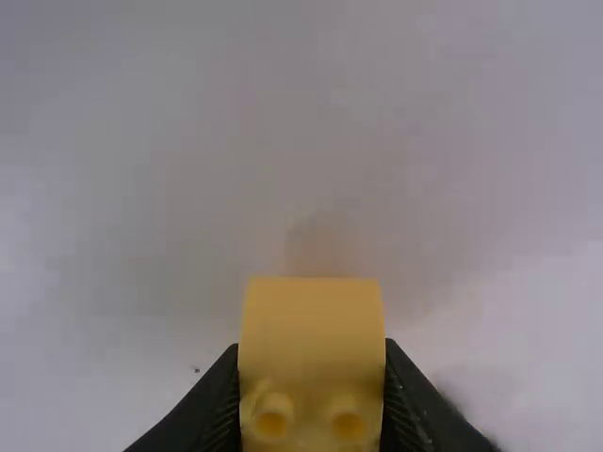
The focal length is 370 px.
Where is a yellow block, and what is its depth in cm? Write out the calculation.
Position in the image: (313, 344)
Endpoints: (238, 364), (384, 364)
Span in pixels = 384 − 238 = 146 px
Real span ≈ 3.2 cm
Distance from the camera = focal length × real span ÷ span in pixels = 370 × 3.2 ÷ 146 = 8.1 cm
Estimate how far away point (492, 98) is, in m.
0.091
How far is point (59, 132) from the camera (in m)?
0.081
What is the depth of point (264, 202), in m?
0.096
